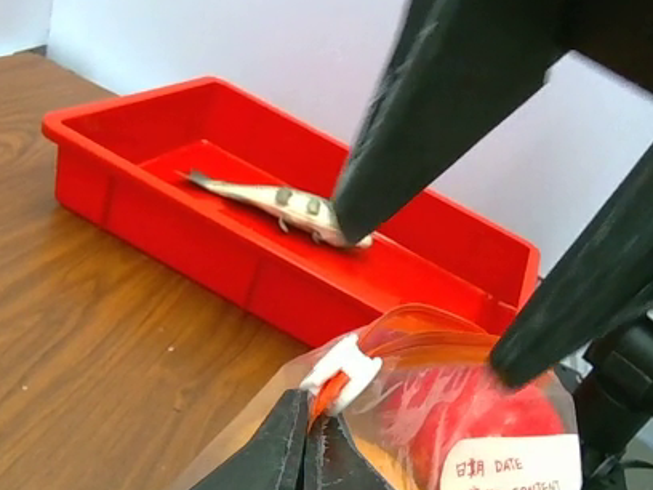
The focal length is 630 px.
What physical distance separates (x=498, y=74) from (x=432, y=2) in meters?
0.03

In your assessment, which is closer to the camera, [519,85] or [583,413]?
[519,85]

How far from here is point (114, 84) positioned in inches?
35.03

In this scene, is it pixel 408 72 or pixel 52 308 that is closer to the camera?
pixel 408 72

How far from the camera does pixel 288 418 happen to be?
120 mm

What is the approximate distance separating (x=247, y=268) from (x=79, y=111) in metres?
0.21

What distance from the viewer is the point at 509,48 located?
138 millimetres

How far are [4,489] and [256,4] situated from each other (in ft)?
2.08

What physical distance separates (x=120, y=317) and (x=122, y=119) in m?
0.23

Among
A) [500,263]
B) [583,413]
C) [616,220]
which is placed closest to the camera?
[616,220]

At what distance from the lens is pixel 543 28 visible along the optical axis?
0.14 meters

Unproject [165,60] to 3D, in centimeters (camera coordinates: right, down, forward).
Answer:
(-21.2, -24.2, 85.3)

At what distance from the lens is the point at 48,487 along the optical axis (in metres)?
0.34

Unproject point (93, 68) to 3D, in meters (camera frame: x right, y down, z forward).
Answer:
(-0.320, -0.241, 0.891)

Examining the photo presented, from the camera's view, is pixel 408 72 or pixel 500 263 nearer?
pixel 408 72

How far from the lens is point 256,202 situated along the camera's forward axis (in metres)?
0.66

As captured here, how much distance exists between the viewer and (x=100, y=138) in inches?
23.24

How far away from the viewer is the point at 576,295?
101mm

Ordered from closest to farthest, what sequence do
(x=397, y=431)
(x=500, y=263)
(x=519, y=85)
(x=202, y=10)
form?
(x=519, y=85), (x=397, y=431), (x=500, y=263), (x=202, y=10)

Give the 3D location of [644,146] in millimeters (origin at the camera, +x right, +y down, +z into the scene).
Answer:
(366, -113, 716)

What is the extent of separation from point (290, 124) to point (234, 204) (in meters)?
0.13

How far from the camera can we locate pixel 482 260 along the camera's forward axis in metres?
0.71

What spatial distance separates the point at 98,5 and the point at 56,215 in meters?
0.42
